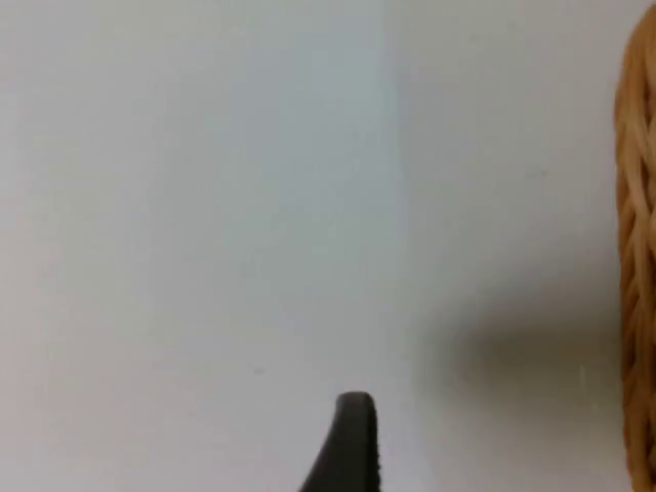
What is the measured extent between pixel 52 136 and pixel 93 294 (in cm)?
3.7

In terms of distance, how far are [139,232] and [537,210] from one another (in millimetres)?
102

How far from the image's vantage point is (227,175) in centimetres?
15.2

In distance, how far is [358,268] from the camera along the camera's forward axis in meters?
0.162

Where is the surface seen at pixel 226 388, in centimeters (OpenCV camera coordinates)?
(-2.7, 3.4, 16.2)

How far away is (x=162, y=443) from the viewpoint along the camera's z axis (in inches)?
6.36

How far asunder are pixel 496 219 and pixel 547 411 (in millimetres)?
54

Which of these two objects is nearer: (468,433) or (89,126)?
(89,126)

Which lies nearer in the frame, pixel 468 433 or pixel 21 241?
pixel 21 241

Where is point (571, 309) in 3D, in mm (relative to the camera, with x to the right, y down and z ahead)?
(64, 14, 169)

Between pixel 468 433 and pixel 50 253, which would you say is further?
pixel 468 433

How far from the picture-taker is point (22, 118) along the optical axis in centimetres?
14.1

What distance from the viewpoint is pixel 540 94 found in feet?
0.532

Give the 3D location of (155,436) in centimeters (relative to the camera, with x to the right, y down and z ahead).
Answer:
(-4.5, 4.5, 16.1)

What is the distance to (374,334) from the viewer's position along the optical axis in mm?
166

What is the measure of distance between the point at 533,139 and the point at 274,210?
7.0 cm

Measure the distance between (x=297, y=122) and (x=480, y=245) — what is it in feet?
0.189

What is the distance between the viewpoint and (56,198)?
5.72 inches

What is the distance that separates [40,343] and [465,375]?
10.7cm

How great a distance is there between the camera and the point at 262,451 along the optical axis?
0.546ft

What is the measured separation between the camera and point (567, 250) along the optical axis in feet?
0.557
